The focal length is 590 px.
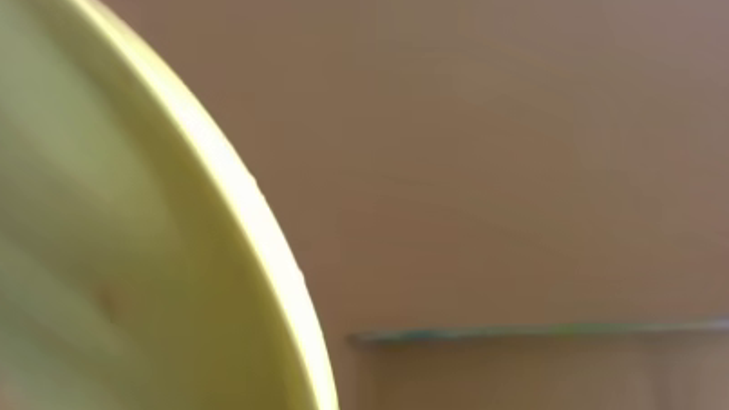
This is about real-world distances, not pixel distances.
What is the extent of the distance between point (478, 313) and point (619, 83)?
0.399 metres

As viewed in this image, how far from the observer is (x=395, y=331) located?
0.887m

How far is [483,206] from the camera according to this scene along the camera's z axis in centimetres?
65.3

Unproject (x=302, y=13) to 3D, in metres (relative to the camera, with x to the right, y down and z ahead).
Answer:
(-0.052, -0.160, 0.502)

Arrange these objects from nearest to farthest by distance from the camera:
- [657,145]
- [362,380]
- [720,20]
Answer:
[720,20] < [657,145] < [362,380]

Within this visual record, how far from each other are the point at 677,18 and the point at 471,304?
1.455ft

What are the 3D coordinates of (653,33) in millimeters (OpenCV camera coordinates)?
(228, -135, 481)

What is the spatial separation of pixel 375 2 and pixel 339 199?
24.7 centimetres

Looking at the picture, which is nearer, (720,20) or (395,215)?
(720,20)

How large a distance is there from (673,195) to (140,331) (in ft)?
2.013

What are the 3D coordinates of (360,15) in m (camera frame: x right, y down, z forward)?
(-0.004, -0.157, 0.498)

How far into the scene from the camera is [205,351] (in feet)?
0.324

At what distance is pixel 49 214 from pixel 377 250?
2.116ft

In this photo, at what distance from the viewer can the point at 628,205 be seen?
0.620 m

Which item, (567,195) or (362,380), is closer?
(567,195)

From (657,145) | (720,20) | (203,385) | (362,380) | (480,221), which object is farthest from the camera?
(362,380)

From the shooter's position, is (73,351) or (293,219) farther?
(293,219)

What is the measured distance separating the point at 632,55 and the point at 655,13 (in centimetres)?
3.8

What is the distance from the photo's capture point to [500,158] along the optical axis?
1.963 feet

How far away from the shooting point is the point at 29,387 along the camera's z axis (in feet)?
0.356

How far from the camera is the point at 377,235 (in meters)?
0.716

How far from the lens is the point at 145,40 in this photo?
52.1cm

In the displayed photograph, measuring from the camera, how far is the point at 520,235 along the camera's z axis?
68.1 centimetres
